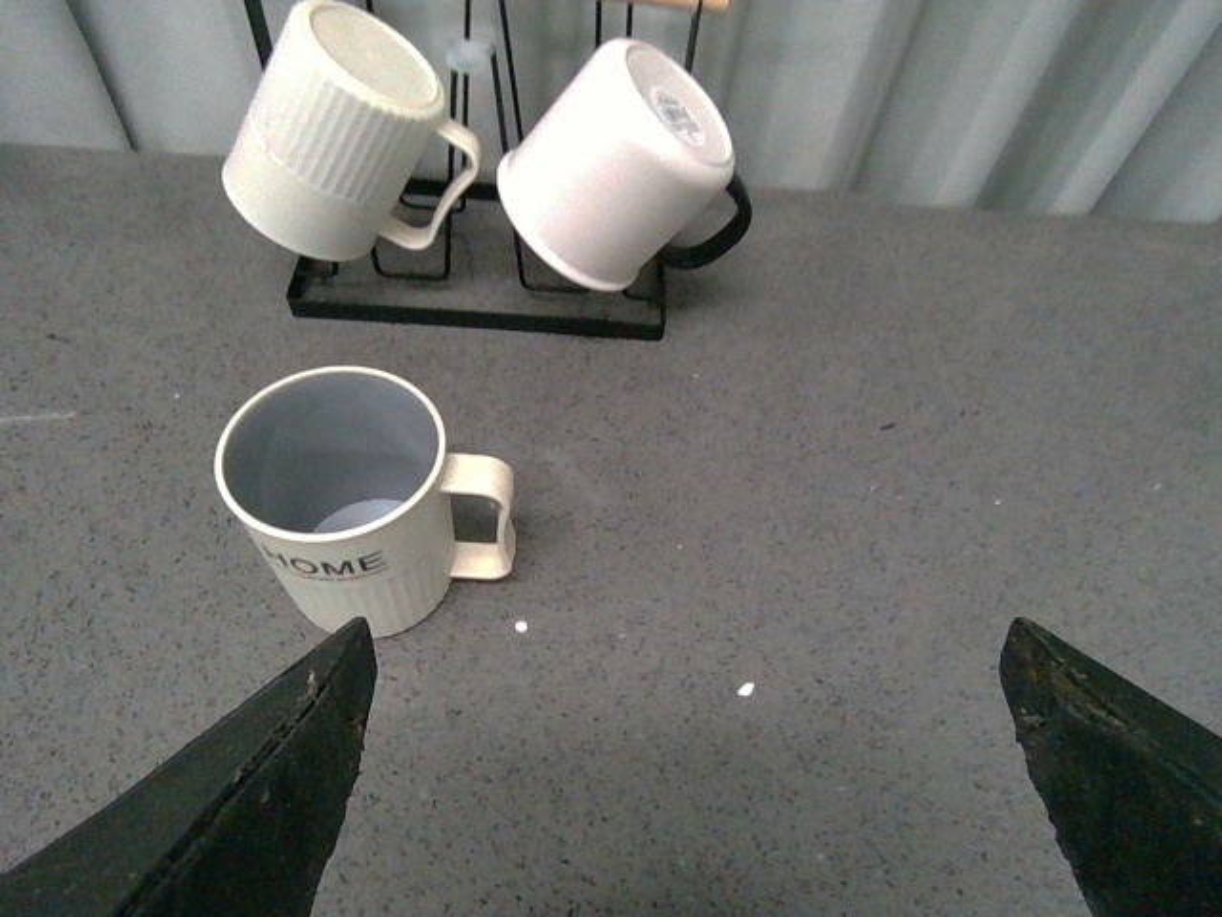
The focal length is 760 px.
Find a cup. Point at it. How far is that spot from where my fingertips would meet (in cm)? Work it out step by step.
Where the fingertips would meet: at (671, 638), depth ≈ 10.0 cm
Cup: at (337, 472), depth ≈ 34.9 cm
Ahead = object depth - fingertip depth = 34.9 - 10.0 = 24.9 cm
Right of the fingertips ≈ -13.4 cm
Down from the fingertips ≈ -2.0 cm
Straight-line distance = √(ahead² + right² + down²) = √(24.9² + (-13.4)² + (-2.0)²) = 28.3 cm
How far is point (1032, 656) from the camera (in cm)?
9.3
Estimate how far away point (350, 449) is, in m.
0.34
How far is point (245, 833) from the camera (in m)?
0.07
